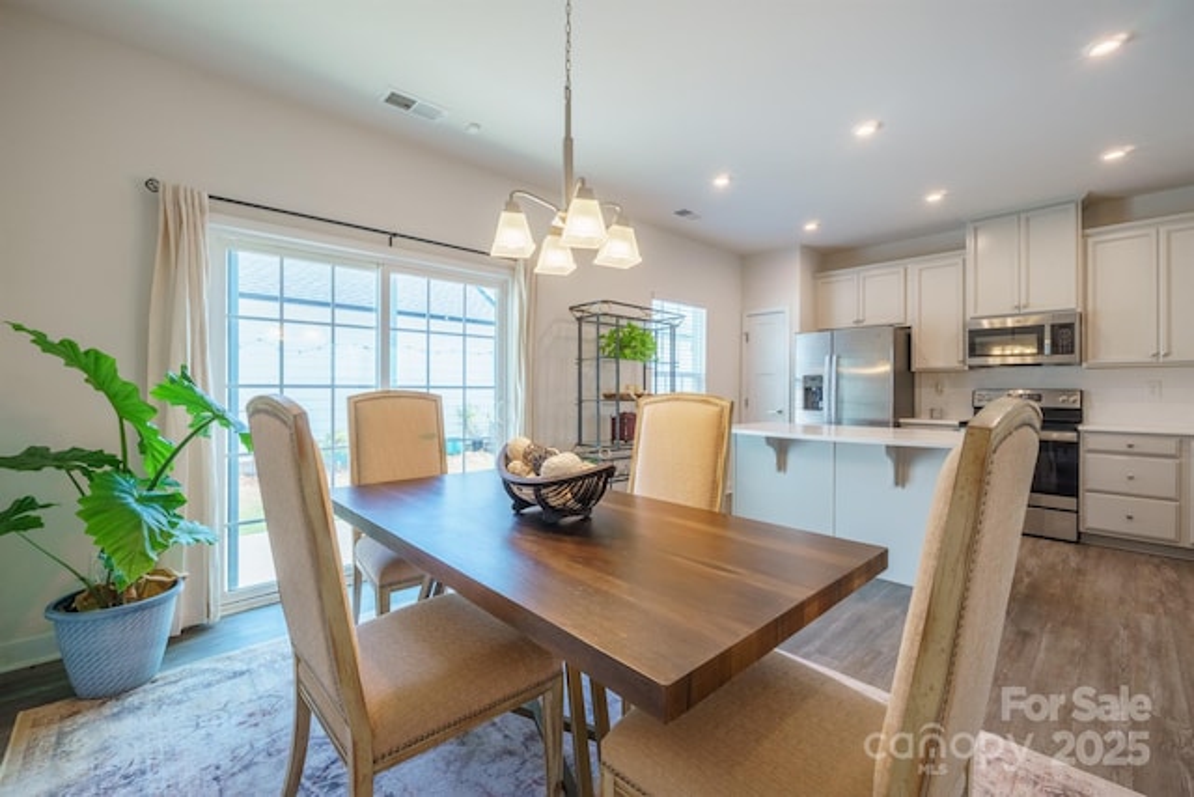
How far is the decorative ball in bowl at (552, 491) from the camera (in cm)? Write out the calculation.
Edge pixels: (496, 460), (613, 477)
True size ≈ 33.6 cm
Apparent size = sqrt((613 - 496)^2 + (477 - 460)^2) = 118 px
Focal length ≈ 510 px
Depth = focal length * true size / apparent size = 510 * 33.6 / 118 = 145.2 cm
